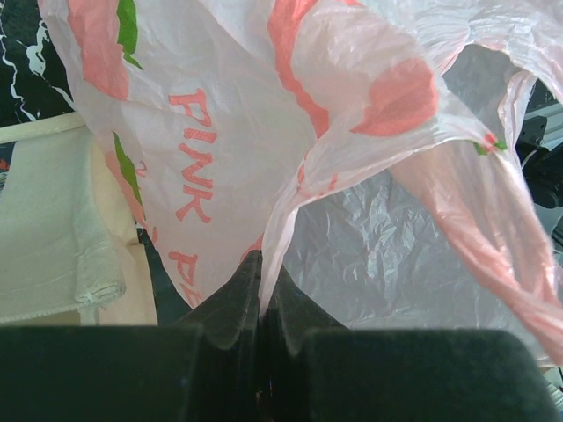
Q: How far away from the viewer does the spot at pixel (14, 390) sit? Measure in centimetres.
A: 2.9cm.
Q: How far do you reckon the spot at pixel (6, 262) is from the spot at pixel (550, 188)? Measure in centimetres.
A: 54.1cm.
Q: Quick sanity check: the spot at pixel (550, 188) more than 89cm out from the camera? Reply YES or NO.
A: NO.
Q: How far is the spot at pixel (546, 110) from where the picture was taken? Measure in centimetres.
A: 57.5cm.
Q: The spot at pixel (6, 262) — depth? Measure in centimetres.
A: 14.2cm.
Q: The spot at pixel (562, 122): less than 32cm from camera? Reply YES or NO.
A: NO.
